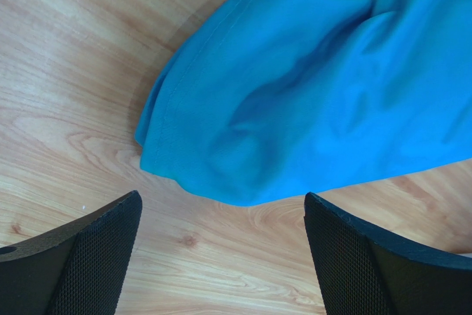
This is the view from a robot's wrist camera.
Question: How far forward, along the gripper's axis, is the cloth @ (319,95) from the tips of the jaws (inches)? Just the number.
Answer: 3

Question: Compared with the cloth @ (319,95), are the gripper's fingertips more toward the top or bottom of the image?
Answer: bottom

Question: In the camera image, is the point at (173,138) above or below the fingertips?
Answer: above

